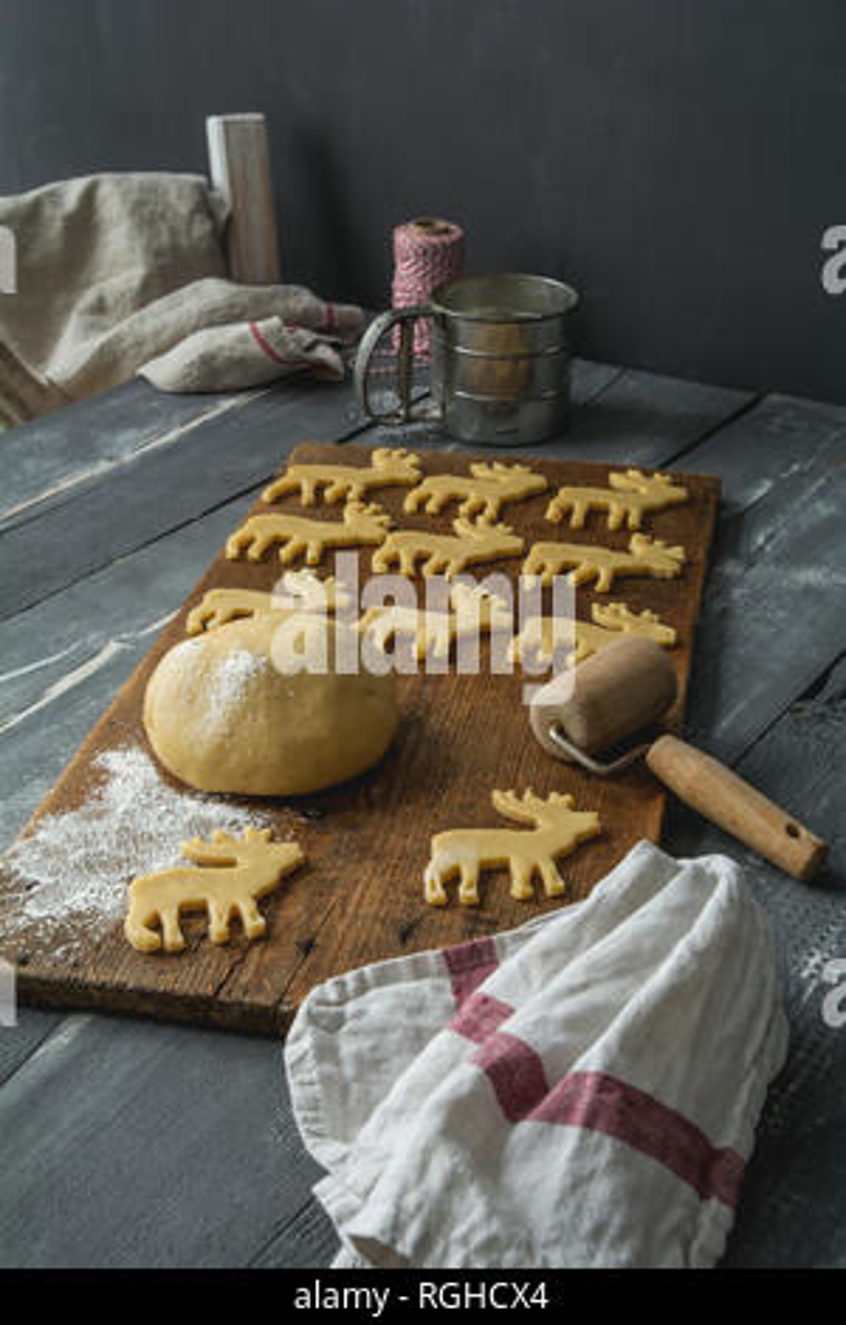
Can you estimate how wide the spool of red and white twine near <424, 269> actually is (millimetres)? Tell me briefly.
48 mm wide.
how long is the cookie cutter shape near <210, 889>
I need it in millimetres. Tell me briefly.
Maybe 92 mm.
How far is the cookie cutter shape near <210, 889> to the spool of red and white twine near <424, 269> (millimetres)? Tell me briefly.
Roughly 713 mm in a straight line.
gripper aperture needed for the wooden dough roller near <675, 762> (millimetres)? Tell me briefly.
Around 65 mm, I'd say.
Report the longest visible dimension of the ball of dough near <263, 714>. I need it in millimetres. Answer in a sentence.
It measures roughly 129 mm.
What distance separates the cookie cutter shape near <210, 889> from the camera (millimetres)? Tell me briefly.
996 mm, roughly.
